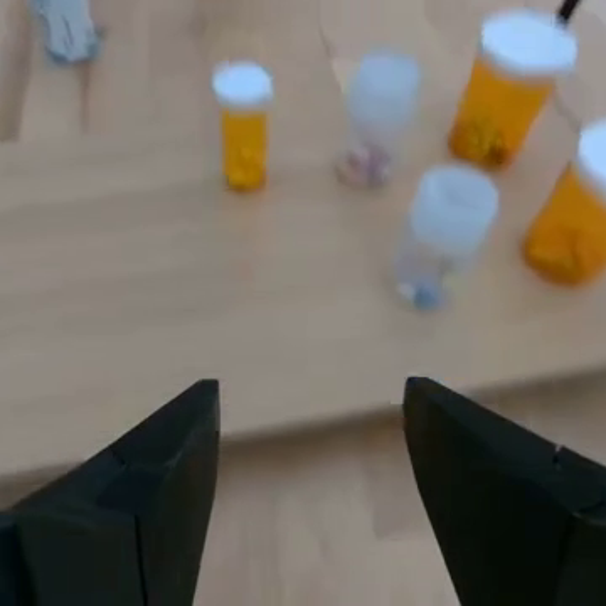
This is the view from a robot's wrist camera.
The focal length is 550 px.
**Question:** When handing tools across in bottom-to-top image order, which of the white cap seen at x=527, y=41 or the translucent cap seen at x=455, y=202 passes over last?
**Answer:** the white cap

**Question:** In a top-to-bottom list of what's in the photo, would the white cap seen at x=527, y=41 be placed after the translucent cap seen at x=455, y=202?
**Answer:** no

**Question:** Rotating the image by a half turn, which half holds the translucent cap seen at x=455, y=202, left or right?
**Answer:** left

